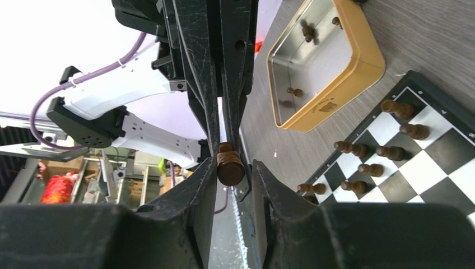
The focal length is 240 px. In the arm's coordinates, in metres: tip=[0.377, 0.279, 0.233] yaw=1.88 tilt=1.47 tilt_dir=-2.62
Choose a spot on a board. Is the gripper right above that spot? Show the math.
Board: at (431, 179)
Where the gripper would land: (233, 162)
Offset right in the picture ≈ 0.006 m
Offset up in the picture ≈ 0.014 m (measured in the arm's xy plane; from this camera angle, the point appears below the landing spot)
Picture right, in the arm's axes = (cos(yaw), sin(yaw)) = (cos(1.88), sin(1.88)) = (-0.304, 0.953)
Picture up, in the arm's axes = (-sin(yaw), cos(yaw)) = (-0.953, -0.304)
Move = offset right · picture right + offset up · picture up = 0.006 · (-0.304, 0.953) + 0.014 · (-0.953, -0.304) = (-0.015, 0.001) m
Goal = tip + move = (0.377, 0.279) + (-0.015, 0.001) = (0.362, 0.280) m
Distance to move = √((-0.015)² + 0.001²) = 0.015 m
Lined up (within 0.02 m)? 0.015 < 0.02, so yes
